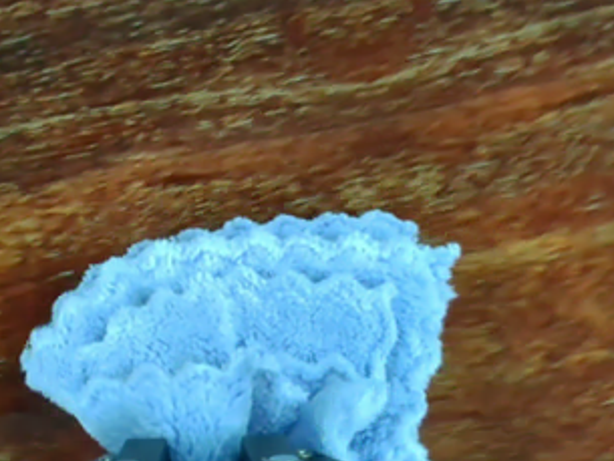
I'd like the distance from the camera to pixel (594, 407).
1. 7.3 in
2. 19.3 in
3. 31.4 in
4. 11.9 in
4. 11.9 in
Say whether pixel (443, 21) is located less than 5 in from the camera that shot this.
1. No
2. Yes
1. No
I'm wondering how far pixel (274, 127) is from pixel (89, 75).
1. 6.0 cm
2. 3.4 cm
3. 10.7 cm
1. 6.0 cm
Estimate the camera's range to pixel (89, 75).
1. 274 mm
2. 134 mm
1. 274 mm
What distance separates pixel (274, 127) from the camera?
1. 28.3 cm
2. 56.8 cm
1. 28.3 cm
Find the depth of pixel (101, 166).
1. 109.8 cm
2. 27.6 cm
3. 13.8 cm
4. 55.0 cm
2. 27.6 cm
